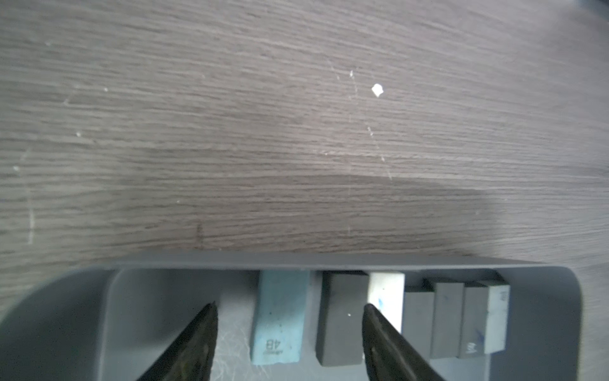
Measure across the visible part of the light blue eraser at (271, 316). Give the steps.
Real span ≈ 2.7 cm
Opposite edges: (254, 314), (305, 321)
Span in pixels = √((305 − 254)² + (321 − 314)²) = 51 px
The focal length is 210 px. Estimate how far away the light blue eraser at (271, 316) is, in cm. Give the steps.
Distance = focal length × real span ÷ span in pixels = 210 × 2.7 ÷ 51 = 11.1 cm
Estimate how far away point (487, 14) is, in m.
0.158
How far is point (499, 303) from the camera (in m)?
0.150
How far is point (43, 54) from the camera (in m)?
0.086
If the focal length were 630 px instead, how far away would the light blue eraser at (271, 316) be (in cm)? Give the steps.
Distance = focal length × real span ÷ span in pixels = 630 × 2.7 ÷ 51 = 33.4 cm
